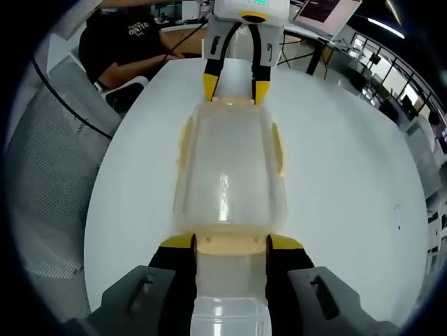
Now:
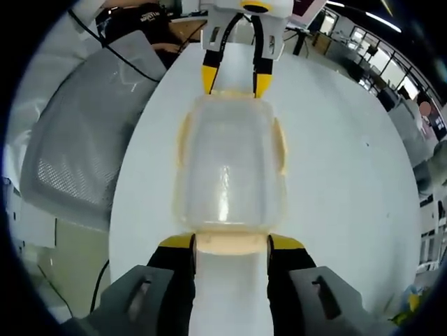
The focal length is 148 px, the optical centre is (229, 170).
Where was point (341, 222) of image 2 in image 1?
out of view
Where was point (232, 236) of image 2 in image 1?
moved
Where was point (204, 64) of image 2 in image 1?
moved
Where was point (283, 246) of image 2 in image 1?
on the gripper
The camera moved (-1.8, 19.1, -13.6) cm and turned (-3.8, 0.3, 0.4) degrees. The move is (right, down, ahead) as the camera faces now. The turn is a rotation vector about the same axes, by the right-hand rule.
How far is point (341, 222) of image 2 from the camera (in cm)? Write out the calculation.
Same point in image 1: out of view, so can't triangulate
Depth ≈ 19.6 cm
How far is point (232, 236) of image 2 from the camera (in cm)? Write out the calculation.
Same point in image 1: it moved, so can't triangulate
Depth ≈ 11.7 cm
